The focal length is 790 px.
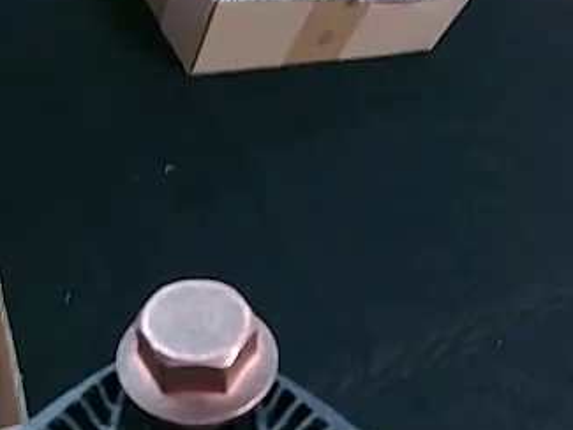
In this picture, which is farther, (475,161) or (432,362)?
(475,161)

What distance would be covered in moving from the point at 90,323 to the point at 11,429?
0.229 ft

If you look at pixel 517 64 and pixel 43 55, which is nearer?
pixel 43 55

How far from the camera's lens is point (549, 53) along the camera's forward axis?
1.944 ft

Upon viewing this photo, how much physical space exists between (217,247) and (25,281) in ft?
0.291

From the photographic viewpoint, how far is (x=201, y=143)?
1.343 feet

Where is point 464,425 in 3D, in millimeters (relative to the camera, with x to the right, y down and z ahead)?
(80, 95, 356)

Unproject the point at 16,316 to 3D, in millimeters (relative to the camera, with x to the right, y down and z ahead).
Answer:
(-107, 40, 313)

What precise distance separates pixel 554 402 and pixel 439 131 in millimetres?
180

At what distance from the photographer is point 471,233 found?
44.1 centimetres

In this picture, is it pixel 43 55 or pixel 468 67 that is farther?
pixel 468 67

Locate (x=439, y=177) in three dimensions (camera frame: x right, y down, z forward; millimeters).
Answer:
(88, -22, 461)

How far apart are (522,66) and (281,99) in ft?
0.685

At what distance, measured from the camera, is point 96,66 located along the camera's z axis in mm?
418

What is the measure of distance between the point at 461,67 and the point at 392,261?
191mm

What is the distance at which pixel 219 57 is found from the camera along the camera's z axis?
43.9 cm

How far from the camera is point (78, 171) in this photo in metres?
0.370

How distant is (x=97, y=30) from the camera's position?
43.4 centimetres

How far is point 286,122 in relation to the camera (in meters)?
0.444

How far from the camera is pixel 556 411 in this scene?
38.0 centimetres

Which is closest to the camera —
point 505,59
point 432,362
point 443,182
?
point 432,362

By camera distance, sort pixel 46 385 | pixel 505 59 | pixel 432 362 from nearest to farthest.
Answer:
pixel 46 385, pixel 432 362, pixel 505 59

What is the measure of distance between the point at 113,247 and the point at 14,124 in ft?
0.261
